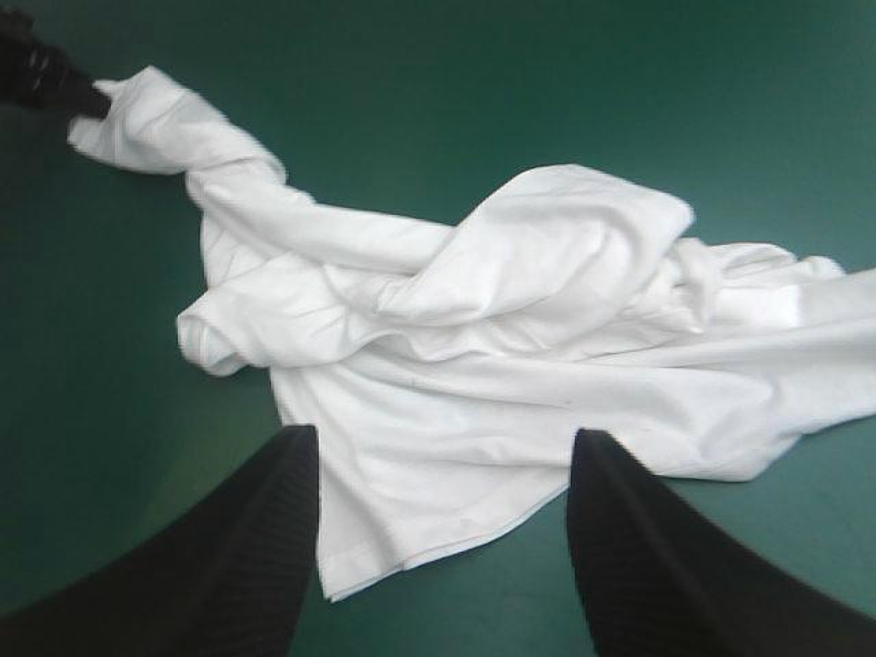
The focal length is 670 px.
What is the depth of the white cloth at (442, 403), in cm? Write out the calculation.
Actual size ≈ 24.1 cm
Endpoints: (404, 569), (490, 196)
Apparent size = √((490 − 404)² + (569 − 196)²) = 383 px
Depth = focal length × actual size / apparent size = 670 × 24.1 / 383 = 42.2 cm
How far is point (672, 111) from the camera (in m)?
0.47
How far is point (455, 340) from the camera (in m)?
0.44
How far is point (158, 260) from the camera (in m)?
0.53
